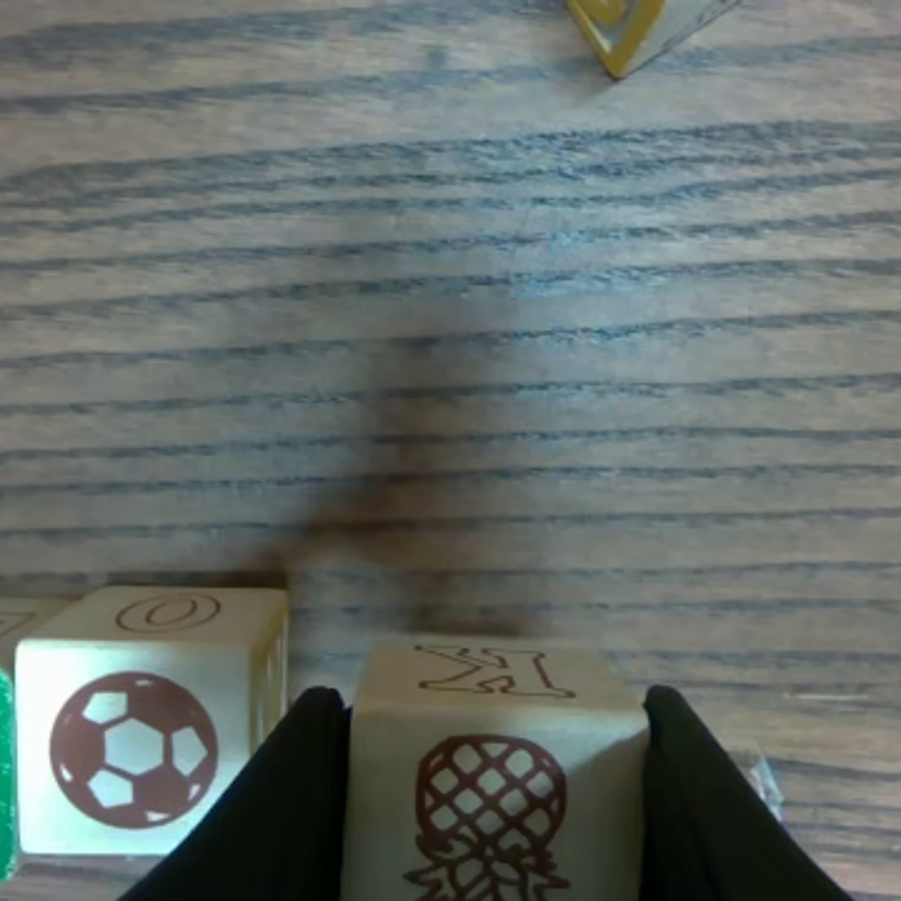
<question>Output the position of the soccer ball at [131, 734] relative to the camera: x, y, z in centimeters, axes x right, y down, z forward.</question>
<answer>-4.4, 3.6, 10.4</answer>
